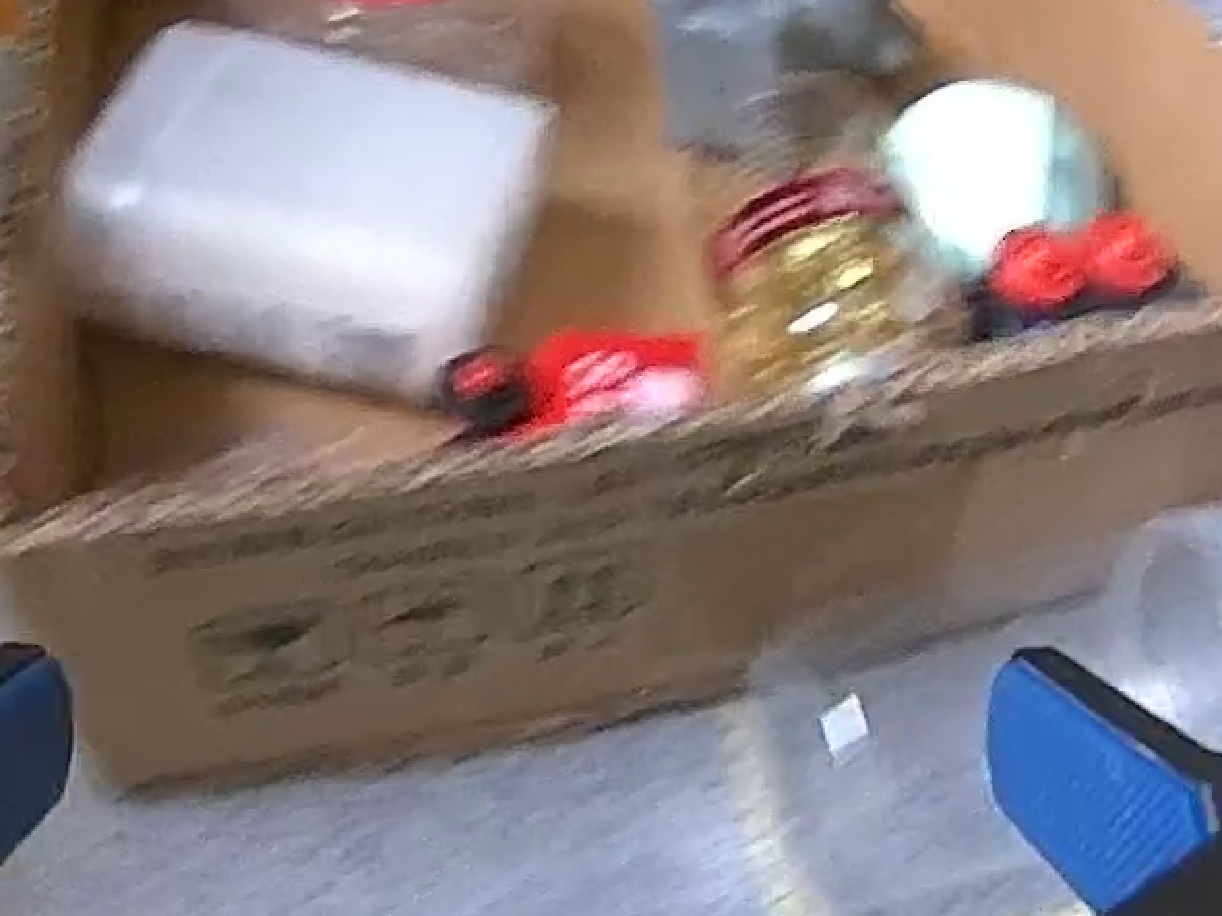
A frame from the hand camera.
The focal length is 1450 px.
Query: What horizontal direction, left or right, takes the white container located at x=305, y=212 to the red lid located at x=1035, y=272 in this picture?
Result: Right
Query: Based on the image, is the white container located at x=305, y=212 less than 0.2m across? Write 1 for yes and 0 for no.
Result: 1
